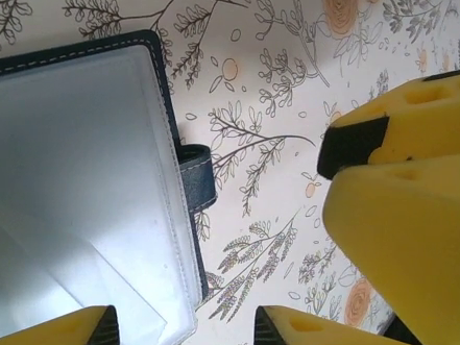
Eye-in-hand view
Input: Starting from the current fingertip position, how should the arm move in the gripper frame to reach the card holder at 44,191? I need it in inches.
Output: left 1.4, up 0.9, forward 0.9
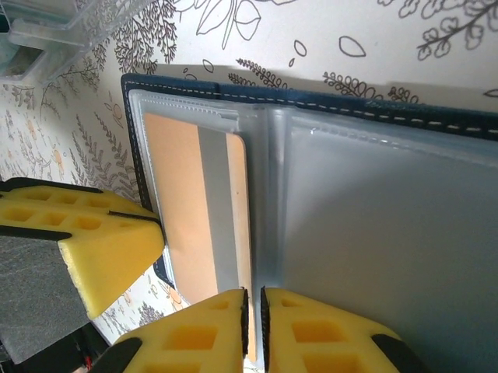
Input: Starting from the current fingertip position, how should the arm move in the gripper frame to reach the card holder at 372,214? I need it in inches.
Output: right 1.0, up 1.5, back 0.5
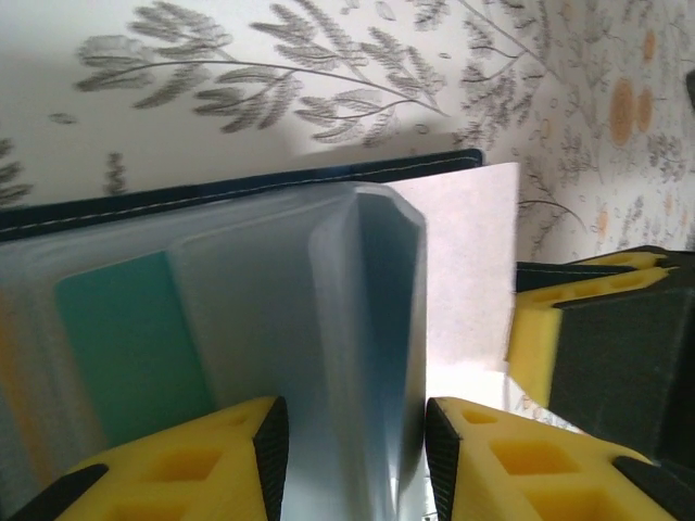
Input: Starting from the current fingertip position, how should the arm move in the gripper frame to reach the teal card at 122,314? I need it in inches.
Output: left 1.9, up 1.0, forward 0.1
